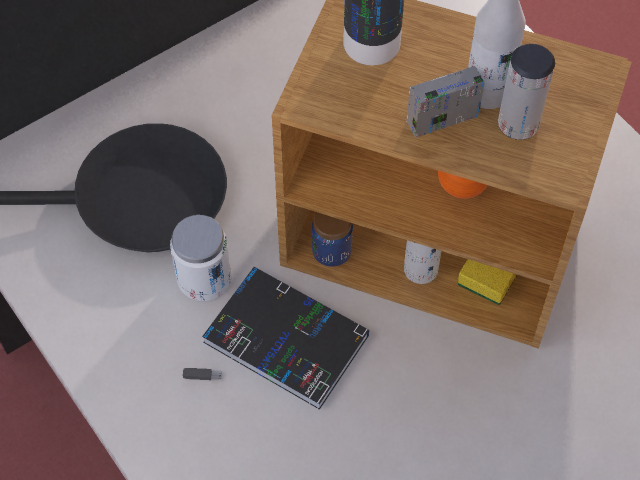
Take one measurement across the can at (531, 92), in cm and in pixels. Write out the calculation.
Actual size ≈ 5.1 cm
Edges: (505, 86), (546, 96)
Size in the image = √((546 − 505)² + (96 − 86)²) = 42 px
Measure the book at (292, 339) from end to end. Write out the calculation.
Actual size ≈ 21.0 cm
Edges: (227, 302), (345, 370)
Size in the image = √((345 − 227)² + (370 − 302)²) = 136 px
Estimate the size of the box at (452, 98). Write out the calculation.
Actual size ≈ 9.9 cm
Edges: (407, 114), (483, 88)
Size in the image = √((483 − 407)² + (114 − 88)²) = 80 px
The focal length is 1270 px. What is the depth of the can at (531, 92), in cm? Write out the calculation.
Depth = focal length × actual size / size in the image = 1270 × 5.1 / 42 = 154.2 cm
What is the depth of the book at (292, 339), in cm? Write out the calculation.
Depth = focal length × actual size / size in the image = 1270 × 21.0 / 136 = 196.1 cm
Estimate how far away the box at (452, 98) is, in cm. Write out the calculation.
Depth = focal length × actual size / size in the image = 1270 × 9.9 / 80 = 157.2 cm
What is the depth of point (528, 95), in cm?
152.6
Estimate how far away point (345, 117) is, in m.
1.629
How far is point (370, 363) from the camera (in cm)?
188.9
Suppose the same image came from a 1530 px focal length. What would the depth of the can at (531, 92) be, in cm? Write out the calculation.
Depth = focal length × actual size / size in the image = 1530 × 5.1 / 42 = 185.8 cm
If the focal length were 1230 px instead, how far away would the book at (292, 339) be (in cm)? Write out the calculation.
Depth = focal length × actual size / size in the image = 1230 × 21.0 / 136 = 189.9 cm
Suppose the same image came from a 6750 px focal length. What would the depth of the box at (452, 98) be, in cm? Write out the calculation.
Depth = focal length × actual size / size in the image = 6750 × 9.9 / 80 = 835.3 cm
